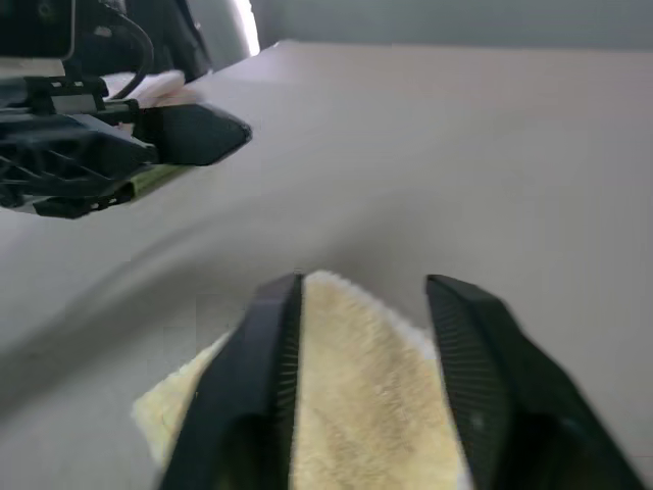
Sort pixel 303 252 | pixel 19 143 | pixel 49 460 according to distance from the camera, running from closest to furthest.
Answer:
pixel 19 143 < pixel 49 460 < pixel 303 252

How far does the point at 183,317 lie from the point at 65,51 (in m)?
0.166

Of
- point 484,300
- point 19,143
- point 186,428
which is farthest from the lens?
point 19,143

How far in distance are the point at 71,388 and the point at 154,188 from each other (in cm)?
23.4

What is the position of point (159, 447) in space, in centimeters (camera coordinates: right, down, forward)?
(-8.4, 10.4, 20.4)

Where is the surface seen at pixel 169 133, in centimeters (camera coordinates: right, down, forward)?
(-8.0, -5.8, 20.8)

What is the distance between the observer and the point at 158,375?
0.239 meters

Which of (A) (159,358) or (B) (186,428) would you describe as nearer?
(B) (186,428)

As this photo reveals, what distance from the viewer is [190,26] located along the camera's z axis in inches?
33.96

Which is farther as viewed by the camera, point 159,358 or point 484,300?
point 159,358

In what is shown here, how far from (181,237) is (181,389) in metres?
0.153

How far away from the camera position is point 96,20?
0.185 meters

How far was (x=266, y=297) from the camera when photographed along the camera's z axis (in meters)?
0.081

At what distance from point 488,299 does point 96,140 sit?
0.503 ft

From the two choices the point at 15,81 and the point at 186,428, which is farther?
the point at 15,81

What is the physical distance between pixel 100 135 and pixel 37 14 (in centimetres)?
6.3

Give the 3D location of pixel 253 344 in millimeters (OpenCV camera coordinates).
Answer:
(-12, 17, 67)

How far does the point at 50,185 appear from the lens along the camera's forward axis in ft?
0.539

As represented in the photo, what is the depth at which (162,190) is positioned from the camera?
418 millimetres

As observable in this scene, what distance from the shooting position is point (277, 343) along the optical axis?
67 millimetres

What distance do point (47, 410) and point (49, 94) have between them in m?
0.185

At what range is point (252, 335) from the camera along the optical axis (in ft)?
0.228

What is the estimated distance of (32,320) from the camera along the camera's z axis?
303 millimetres
